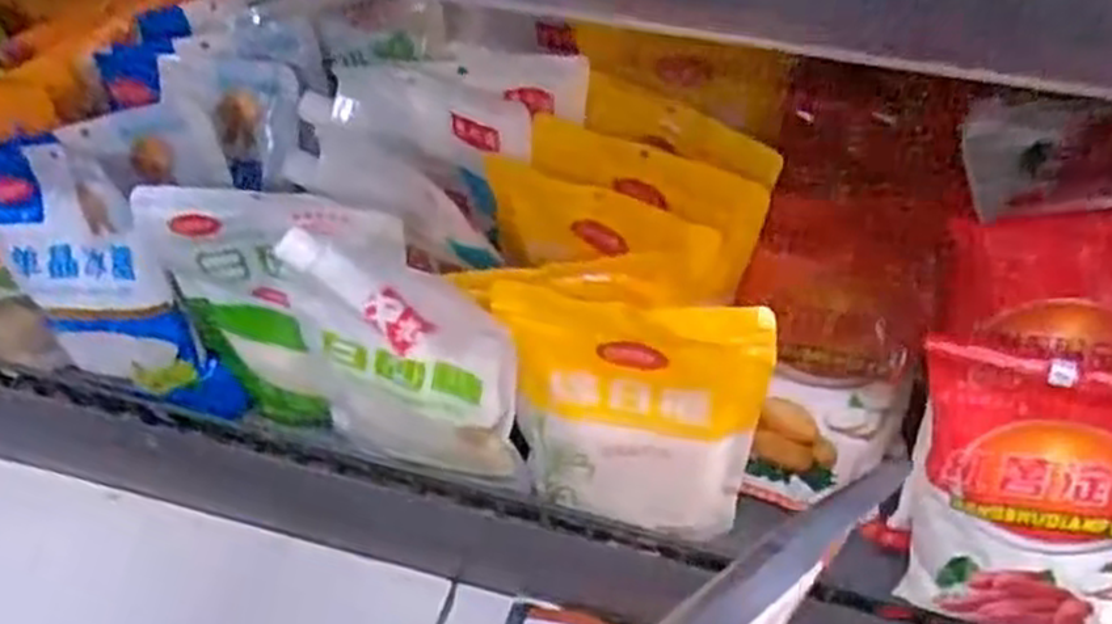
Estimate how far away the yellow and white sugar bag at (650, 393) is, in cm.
57.0
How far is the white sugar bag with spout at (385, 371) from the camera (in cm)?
60.4
